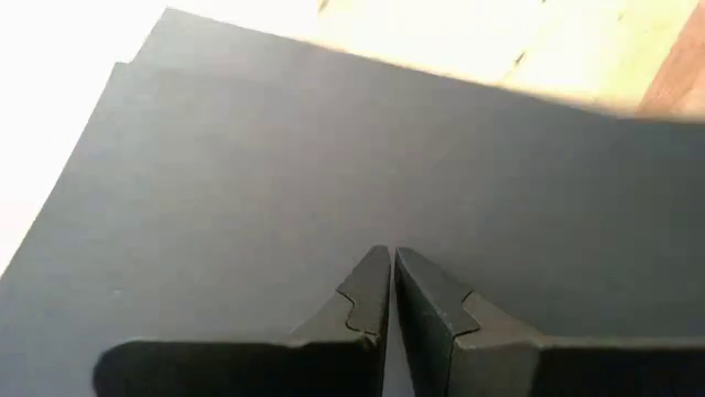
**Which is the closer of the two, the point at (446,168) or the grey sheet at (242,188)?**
The point at (446,168)

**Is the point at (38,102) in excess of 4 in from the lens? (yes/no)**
Yes

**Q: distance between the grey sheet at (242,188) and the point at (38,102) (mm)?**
153 mm

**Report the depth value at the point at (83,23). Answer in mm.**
203 mm

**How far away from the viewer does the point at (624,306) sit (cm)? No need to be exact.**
10 cm

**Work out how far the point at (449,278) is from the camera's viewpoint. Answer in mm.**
82 mm

